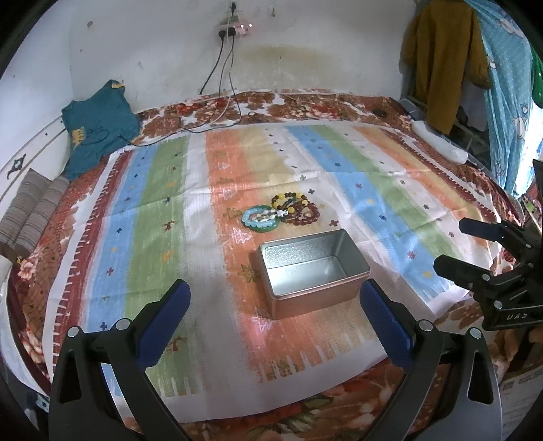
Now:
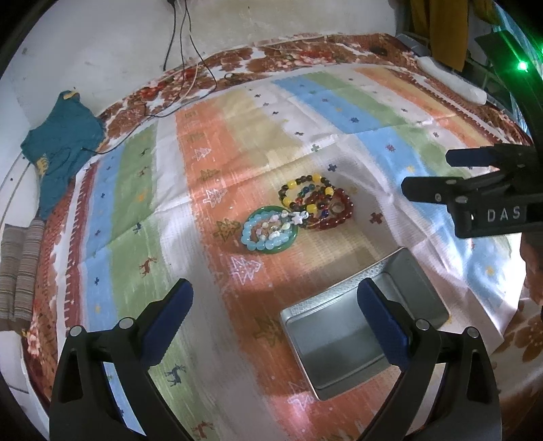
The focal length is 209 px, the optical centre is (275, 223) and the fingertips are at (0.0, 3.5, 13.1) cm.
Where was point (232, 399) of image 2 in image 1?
[210, 314]
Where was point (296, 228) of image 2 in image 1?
[278, 220]
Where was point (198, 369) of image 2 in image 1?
[190, 292]
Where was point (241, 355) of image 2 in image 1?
[226, 282]
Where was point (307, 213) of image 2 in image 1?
[287, 212]
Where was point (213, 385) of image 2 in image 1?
[198, 305]
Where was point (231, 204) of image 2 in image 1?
[239, 200]
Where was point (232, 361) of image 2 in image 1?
[219, 285]
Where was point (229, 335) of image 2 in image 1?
[221, 269]
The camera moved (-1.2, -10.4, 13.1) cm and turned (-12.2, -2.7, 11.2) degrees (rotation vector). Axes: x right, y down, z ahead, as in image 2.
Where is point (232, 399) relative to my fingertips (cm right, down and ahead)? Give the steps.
In image 1: (210, 314)
Lens distortion: too large to triangulate
Depth by eye ~ 16.2 cm
Right of the camera ~ -4.6 cm
Down from the camera ~ 19.0 cm
Offset = (right, down, depth) - fingertips = (-4.6, 19.0, 16.2) - (0.0, 3.5, 13.1) = (-4.6, 15.5, 3.1) cm
Would the fingertips close on that exact spot? no
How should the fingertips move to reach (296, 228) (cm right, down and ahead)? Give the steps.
In image 1: (278, 220)
Lens distortion: small
Without the rotation = (278, 220) rotated by (12.2, 2.7, -11.2) degrees = (283, 173)
Parallax in y = 173 - 228 = -55 px
Pixels from centre = 173 - 223 = -50 px
Depth = (focal length * move down - pixels from centre * move ahead) / parallax = (209 * (-10.4) - (-50) * 13.1) / (-55) = (-2173.6 - (-655)) / (-55) = -1518.6 / (-55) = 27.6 cm
Right of the camera = (x - centre x) * depth / focal length = (296 - 275) * 27.6 / 209 = 2.8 cm
Down from the camera = (y - centre y) * depth / focal length = (228 - 223) * 27.6 / 209 = 0.7 cm
Offset = (right, down, depth) - fingertips = (2.8, 0.7, 27.6) - (0.0, 3.5, 13.1) = (2.8, -2.8, 14.5) cm
Would the fingertips close on that exact spot? no
